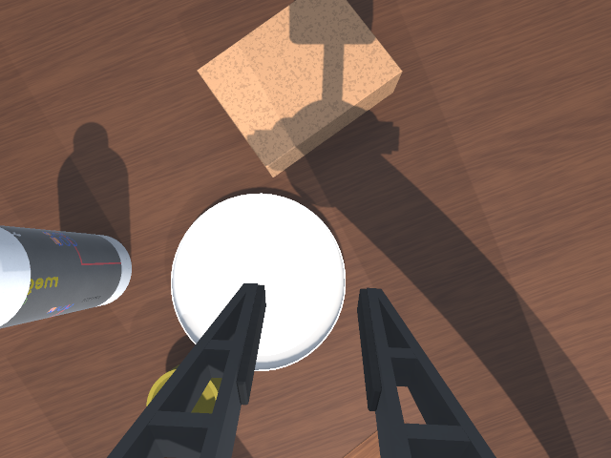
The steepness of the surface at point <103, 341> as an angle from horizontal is 0 deg.
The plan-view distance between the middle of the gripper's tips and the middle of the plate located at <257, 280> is 50 millimetres.
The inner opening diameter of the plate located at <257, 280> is 143 millimetres.
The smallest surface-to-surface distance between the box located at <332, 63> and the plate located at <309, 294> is 16 millimetres.
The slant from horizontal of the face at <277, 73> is 0 deg.
